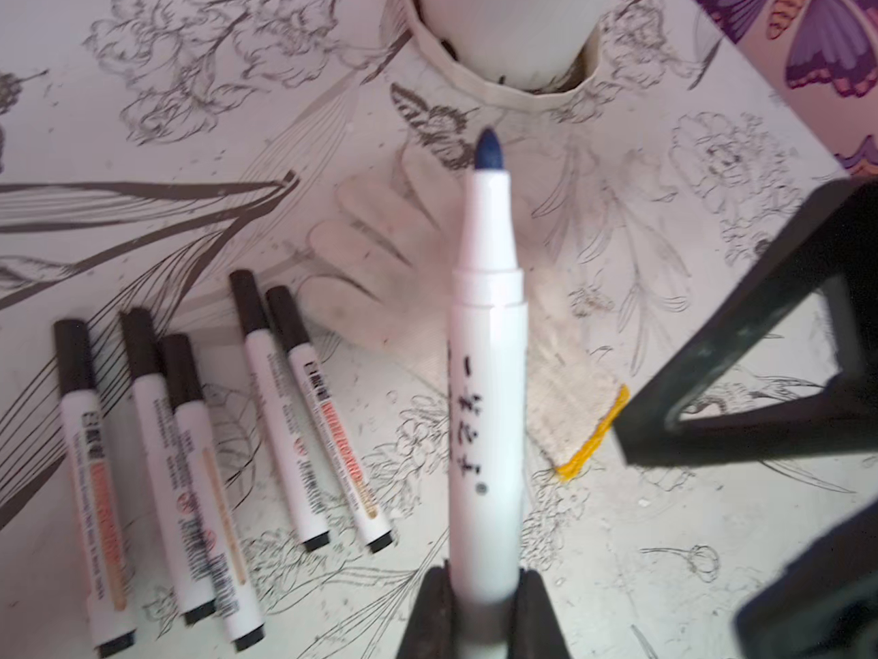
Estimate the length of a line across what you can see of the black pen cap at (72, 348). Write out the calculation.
Physical size ≈ 3.3 cm
Opposite edges: (69, 319), (78, 390)
Size in pixels = √((78 - 69)² + (390 - 319)²) = 72 px
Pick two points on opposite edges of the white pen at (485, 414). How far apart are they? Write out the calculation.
Physical size ≈ 1.2 cm
Opposite edges: (450, 414), (525, 414)
Size in pixels = 525 - 450 = 75 px
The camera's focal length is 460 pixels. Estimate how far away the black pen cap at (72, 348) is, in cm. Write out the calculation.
Depth = focal length · physical size / size in pixels = 460 · 3.3 / 72 = 21.1 cm
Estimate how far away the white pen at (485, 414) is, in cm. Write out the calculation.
Depth = focal length · physical size / size in pixels = 460 · 1.2 / 75 = 7.4 cm
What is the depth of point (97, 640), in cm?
18.1
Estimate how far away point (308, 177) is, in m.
0.28
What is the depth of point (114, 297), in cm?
23.3
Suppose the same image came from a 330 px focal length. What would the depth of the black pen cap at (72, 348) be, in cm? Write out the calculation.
Depth = focal length · physical size / size in pixels = 330 · 3.3 / 72 = 15.1 cm
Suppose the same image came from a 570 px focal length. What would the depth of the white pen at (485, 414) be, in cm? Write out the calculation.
Depth = focal length · physical size / size in pixels = 570 · 1.2 / 75 = 9.1 cm
